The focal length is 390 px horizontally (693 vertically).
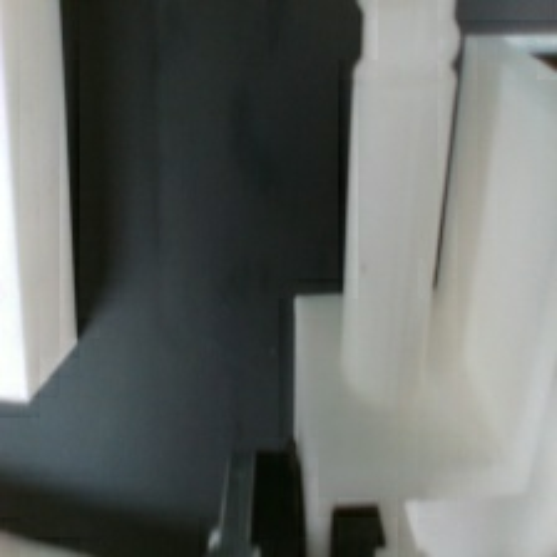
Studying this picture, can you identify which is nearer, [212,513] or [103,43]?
[103,43]

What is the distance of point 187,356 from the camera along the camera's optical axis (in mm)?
158

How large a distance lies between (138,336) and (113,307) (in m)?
0.012

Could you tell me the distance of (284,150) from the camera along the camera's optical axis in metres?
0.146

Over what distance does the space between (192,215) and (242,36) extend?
0.137ft

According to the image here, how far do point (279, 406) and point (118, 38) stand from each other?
0.099 meters

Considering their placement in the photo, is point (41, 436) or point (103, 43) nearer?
point (103, 43)

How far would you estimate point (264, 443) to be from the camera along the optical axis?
0.530 feet

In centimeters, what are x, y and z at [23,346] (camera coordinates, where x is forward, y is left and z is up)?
(13.1, 8.6, -1.4)

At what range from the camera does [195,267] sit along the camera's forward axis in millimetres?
153

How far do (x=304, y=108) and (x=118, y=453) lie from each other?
0.110 metres

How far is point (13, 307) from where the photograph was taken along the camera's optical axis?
0.423 feet

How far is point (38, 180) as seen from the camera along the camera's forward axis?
0.136 metres

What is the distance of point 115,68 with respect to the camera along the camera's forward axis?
144mm

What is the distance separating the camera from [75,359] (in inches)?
6.30

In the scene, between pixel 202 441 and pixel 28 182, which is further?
pixel 202 441

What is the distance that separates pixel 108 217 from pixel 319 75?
86 millimetres

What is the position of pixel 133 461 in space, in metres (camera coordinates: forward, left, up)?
(0.165, 0.063, -0.044)

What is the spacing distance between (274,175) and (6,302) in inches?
3.66

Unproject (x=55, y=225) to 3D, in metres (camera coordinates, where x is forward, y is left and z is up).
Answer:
(0.145, 0.083, 0.010)

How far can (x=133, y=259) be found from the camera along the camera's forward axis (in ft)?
0.505
